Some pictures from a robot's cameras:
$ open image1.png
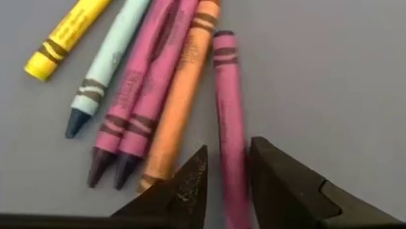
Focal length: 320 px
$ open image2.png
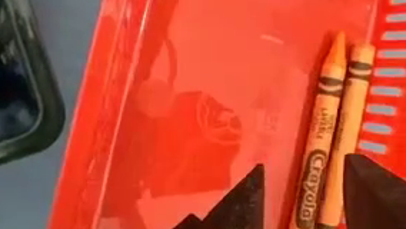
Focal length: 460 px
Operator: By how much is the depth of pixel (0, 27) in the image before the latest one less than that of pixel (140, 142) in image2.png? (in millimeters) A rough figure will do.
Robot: 33 mm
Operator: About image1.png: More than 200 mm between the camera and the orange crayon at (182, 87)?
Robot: nope
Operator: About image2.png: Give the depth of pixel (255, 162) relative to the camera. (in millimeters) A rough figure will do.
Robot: 167 mm
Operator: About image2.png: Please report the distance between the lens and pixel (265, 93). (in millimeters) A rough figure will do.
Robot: 166 mm
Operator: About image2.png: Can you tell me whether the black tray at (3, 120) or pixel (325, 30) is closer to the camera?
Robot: the black tray at (3, 120)
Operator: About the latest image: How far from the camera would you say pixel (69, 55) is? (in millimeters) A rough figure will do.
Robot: 150 mm
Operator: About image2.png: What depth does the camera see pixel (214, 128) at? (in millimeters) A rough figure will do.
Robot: 162 mm
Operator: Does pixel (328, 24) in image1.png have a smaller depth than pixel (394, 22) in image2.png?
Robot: yep
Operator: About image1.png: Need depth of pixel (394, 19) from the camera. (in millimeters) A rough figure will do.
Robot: 122 mm
